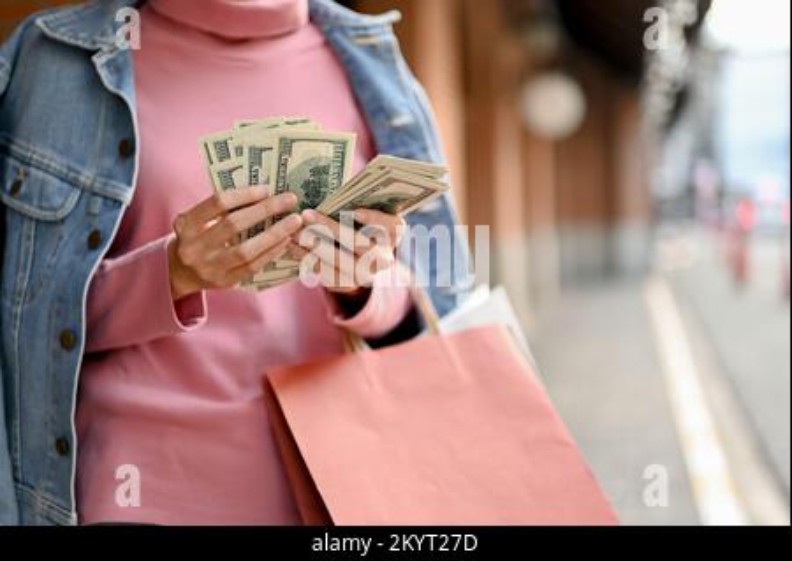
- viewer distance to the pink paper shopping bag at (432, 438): 1.36 m
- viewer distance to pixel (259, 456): 1.37 m
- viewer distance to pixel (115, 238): 1.34 m
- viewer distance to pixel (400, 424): 1.36 m
